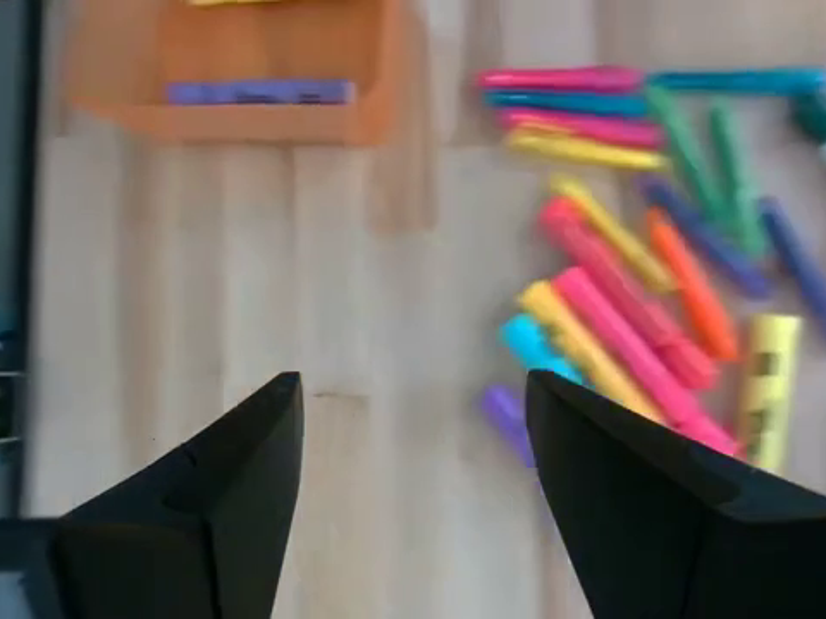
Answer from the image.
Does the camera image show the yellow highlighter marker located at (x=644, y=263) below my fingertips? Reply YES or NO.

NO.

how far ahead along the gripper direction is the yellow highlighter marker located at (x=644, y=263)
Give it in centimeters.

The forward offset of the yellow highlighter marker located at (x=644, y=263) from the gripper's fingertips along the approach axis is 18.1 centimeters.

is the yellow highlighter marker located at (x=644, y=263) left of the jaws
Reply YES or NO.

NO

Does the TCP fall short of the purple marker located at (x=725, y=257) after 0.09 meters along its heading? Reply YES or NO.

YES

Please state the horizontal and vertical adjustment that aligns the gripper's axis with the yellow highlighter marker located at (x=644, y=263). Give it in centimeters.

The alignment correction needed for the yellow highlighter marker located at (x=644, y=263) in the gripper's frame is 13.0 centimeters to the right and 2.5 centimeters down.

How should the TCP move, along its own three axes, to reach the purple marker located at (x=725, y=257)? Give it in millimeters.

The hand-frame displacement from the fingertips to the purple marker located at (x=725, y=257) is 170 millimeters to the right, 21 millimeters down and 178 millimeters forward.

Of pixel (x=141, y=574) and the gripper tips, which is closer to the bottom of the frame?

Pixel (x=141, y=574) is closer to the bottom edge than the gripper tips.

